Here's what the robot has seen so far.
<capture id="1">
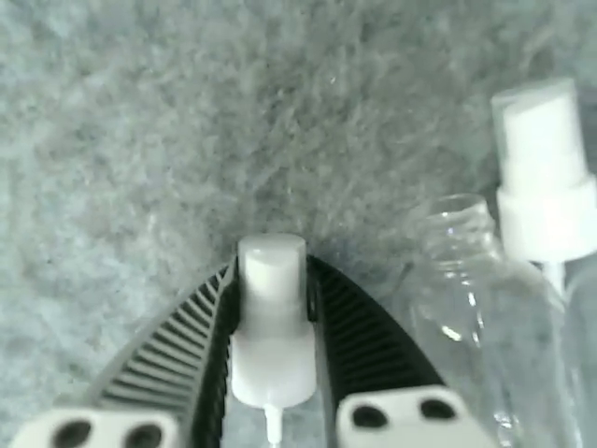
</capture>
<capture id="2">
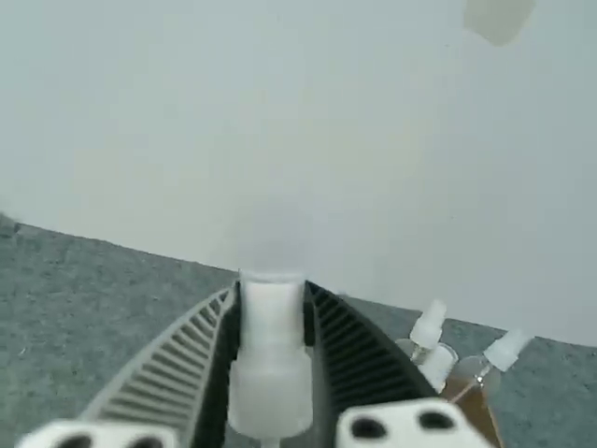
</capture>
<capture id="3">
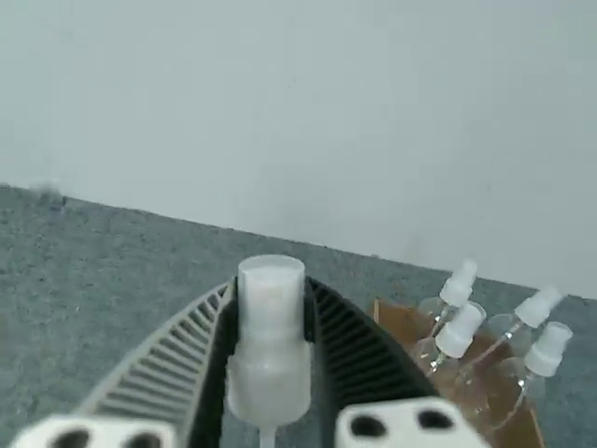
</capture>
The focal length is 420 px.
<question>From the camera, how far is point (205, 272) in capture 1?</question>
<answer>About 13.1 cm</answer>
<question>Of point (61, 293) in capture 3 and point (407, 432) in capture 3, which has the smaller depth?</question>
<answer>Point (407, 432) in capture 3</answer>
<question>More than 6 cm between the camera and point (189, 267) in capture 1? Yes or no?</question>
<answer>Yes</answer>
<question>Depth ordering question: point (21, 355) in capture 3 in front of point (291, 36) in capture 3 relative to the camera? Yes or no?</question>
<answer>Yes</answer>
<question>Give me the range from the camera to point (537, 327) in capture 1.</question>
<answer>About 13.4 cm</answer>
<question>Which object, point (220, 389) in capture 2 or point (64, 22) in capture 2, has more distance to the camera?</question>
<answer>Point (64, 22) in capture 2</answer>
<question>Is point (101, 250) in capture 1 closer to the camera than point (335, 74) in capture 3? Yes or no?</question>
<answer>Yes</answer>
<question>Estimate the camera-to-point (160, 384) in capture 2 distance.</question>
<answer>About 8.3 cm</answer>
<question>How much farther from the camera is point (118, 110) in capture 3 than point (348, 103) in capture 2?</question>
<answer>8.5 cm</answer>
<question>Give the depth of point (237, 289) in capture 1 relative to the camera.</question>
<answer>About 11.9 cm</answer>
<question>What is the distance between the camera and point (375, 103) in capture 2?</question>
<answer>About 39.3 cm</answer>
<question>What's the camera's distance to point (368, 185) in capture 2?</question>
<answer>About 44.7 cm</answer>
